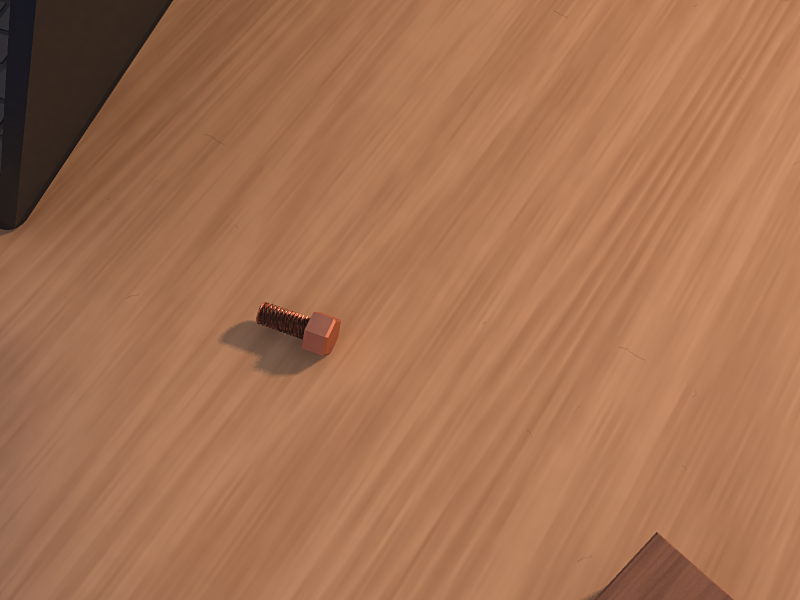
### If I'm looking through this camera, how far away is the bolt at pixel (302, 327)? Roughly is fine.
Close to 42 cm.

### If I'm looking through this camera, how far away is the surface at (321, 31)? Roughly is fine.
Close to 51 cm.

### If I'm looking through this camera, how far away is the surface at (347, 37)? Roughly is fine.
Close to 51 cm.

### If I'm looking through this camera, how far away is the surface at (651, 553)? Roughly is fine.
Close to 33 cm.

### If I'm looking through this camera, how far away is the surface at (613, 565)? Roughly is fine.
Close to 38 cm.

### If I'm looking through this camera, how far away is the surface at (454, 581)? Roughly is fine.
Close to 38 cm.

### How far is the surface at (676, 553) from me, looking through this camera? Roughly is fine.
It's roughly 33 cm from the lens.

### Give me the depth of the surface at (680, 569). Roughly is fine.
About 33 cm.

